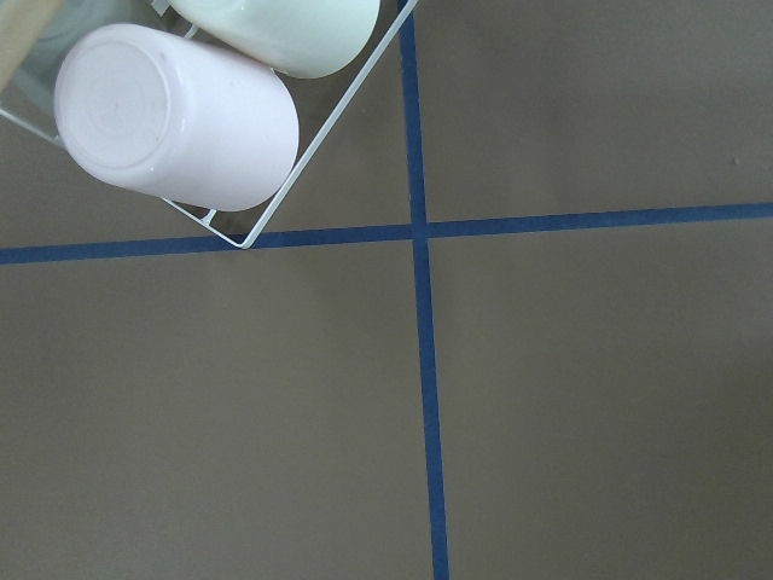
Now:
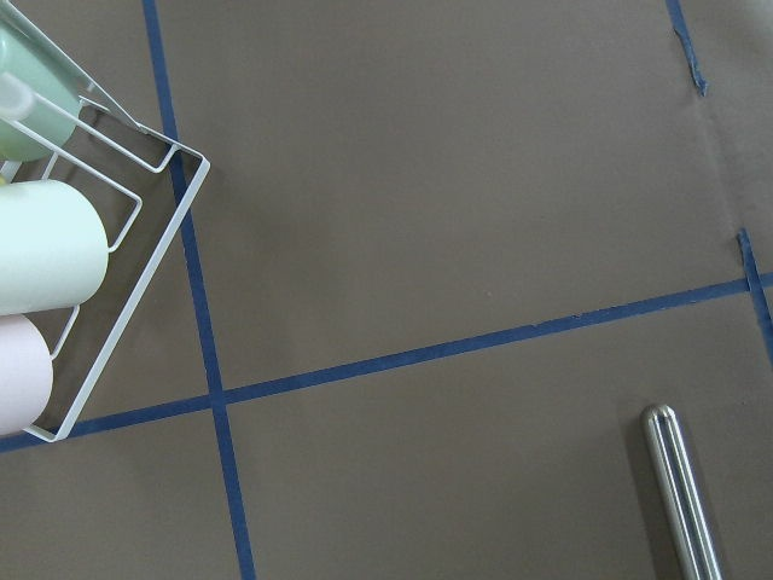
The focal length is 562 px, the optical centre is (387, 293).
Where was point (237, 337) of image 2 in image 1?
[449, 166]
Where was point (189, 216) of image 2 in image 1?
[410, 20]
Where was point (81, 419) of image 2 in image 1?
[267, 231]
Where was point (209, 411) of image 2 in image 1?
[409, 242]
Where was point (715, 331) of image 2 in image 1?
out of view
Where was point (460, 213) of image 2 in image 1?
[719, 63]
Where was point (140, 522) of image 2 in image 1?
[321, 350]
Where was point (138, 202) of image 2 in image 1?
out of view
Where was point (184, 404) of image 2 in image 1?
[382, 230]
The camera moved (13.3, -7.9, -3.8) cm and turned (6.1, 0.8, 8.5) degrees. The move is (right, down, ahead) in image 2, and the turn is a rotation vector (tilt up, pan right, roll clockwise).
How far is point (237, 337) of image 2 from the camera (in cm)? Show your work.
Same point in image 1: (449, 166)
Lens distortion: small
Without the rotation = (449, 166) rotated by (-6.1, -0.8, -8.5) degrees = (425, 221)
Shift in x = 425 - 237 = 188 px
Pixels from centre = 425 - 387 = 38 px
Depth = (focal length * move right - pixels from centre * move ahead) / shift = (562 * 13.3 - 38 * (-3.8)) / 188 = (7474.6 - (-144.4)) / 188 = 7619 / 188 = 40.5 cm
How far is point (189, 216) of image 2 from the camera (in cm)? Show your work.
Same point in image 1: (410, 20)
Lens distortion: small
Without the rotation = (410, 20) rotated by (-6.1, -0.8, -8.5) degrees = (367, 91)
Shift in x = 367 - 189 = 178 px
Pixels from centre = 367 - 387 = -20 px
Depth = (focal length * move right - pixels from centre * move ahead) / shift = (562 * 13.3 - (-20) * (-3.8)) / 178 = (7474.6 - 76) / 178 = 7398.6 / 178 = 41.6 cm
